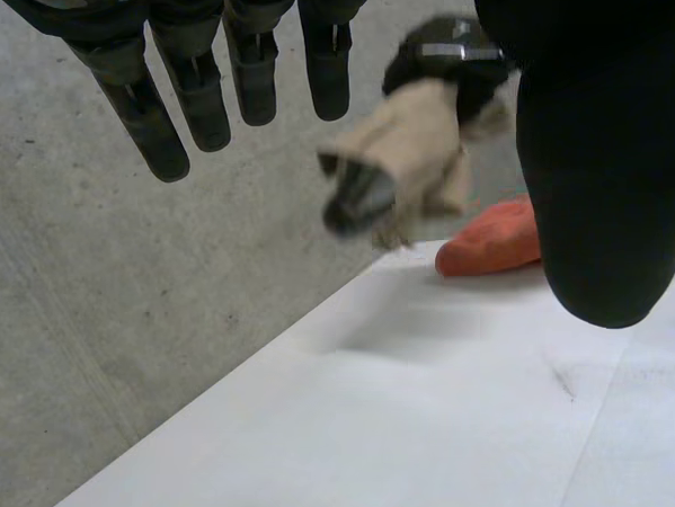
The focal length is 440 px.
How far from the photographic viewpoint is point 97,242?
2.000 ft

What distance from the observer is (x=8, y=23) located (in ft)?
1.850

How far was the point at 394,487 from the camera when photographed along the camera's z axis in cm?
35.2

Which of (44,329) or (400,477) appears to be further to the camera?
(44,329)

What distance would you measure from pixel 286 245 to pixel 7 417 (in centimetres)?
47.6

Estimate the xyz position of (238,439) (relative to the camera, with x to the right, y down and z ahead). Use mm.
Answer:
(-116, 219, 512)

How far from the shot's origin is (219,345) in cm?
71.5

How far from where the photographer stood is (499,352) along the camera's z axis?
46.6 centimetres

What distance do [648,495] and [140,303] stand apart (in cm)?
61.1

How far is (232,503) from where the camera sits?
16.23 inches

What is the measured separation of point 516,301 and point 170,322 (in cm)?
49.3

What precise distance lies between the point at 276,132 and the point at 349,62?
28.1 cm

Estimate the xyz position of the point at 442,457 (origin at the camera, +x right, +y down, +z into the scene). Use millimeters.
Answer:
(87, 169, 361)

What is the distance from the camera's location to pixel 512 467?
12.78 inches

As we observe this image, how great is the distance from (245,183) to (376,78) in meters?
0.457

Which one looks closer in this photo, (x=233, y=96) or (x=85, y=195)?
(x=85, y=195)

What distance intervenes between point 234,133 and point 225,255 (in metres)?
0.213

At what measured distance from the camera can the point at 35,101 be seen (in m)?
0.575

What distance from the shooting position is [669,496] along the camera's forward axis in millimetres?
262

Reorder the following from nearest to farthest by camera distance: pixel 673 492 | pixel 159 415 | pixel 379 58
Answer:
1. pixel 673 492
2. pixel 159 415
3. pixel 379 58

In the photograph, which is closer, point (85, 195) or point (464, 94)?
point (464, 94)

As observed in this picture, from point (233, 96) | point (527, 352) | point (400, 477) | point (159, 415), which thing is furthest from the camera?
point (233, 96)

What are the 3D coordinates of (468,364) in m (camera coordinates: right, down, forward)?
(0.139, 0.118, 0.466)
